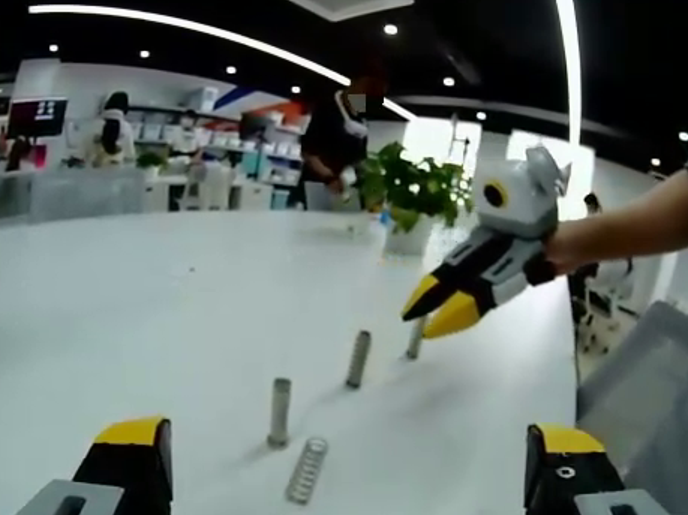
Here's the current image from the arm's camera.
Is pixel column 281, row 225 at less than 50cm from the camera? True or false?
false
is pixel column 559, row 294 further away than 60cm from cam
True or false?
true
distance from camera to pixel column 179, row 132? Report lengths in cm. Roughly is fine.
approximately 416cm
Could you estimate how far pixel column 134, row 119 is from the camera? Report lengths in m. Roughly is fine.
approximately 3.66m
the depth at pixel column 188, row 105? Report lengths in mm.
approximately 4176mm
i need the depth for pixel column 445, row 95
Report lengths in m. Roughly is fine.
approximately 4.23m
